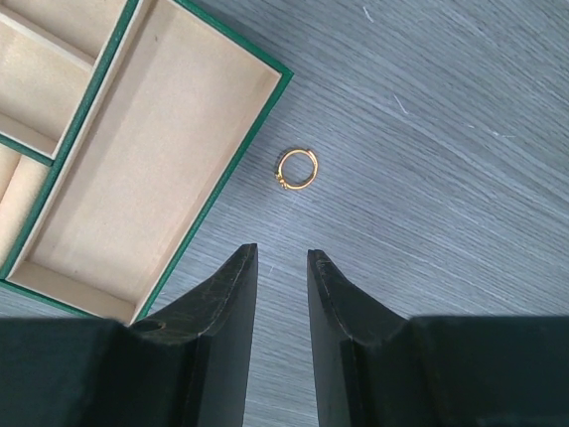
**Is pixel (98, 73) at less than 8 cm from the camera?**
Nope.

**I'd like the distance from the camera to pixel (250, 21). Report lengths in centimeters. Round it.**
18 cm.

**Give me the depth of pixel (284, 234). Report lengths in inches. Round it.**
I'd say 9 in.

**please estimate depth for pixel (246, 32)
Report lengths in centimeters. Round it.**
18 cm, roughly.

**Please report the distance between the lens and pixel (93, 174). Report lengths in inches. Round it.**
Its depth is about 7 in.

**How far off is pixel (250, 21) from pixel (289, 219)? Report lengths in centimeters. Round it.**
10 cm or so.

